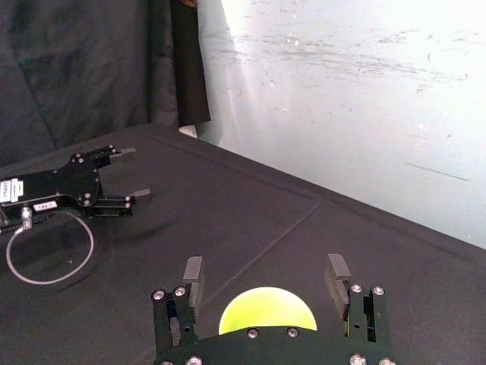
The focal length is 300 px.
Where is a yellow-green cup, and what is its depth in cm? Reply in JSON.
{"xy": [267, 310], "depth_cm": 21.9}
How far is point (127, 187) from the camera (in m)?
0.54
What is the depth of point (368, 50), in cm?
61.3
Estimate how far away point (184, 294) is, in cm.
15.3
